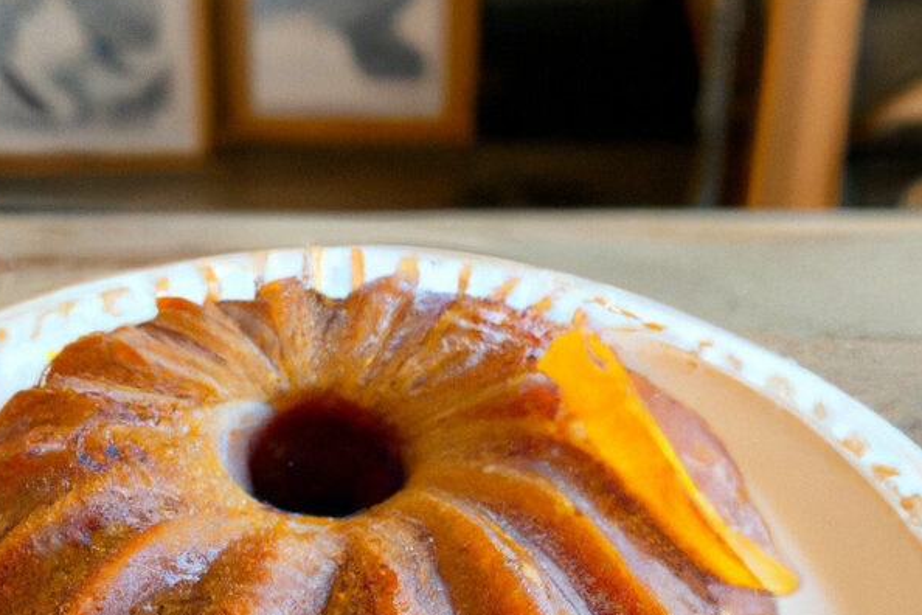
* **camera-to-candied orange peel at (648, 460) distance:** 49cm
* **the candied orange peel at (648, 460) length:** 8cm
